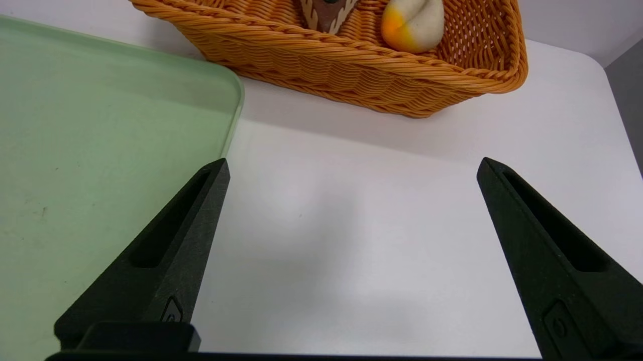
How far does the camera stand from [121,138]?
0.26 metres

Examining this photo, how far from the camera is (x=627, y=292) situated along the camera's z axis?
0.223ft

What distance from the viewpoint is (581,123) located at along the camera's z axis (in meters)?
0.35

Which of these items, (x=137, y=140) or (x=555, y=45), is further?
(x=555, y=45)

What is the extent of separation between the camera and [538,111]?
13.88 inches

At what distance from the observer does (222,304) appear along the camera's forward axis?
218 mm

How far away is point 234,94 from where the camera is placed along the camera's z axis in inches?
11.41

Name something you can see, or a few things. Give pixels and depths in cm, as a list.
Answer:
- tray (101, 125): 25.8 cm

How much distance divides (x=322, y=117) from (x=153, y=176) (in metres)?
0.15

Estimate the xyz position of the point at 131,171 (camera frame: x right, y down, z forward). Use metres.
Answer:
(-0.146, -0.008, 0.245)

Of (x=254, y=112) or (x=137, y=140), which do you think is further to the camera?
(x=254, y=112)

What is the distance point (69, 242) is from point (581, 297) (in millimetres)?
271

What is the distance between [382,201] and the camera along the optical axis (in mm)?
271

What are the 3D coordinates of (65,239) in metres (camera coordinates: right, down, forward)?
(-0.174, 0.039, 0.217)

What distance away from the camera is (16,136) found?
24.2 centimetres

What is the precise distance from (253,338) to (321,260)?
2.72 inches

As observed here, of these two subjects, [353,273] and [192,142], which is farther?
[192,142]

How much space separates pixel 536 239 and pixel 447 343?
180mm
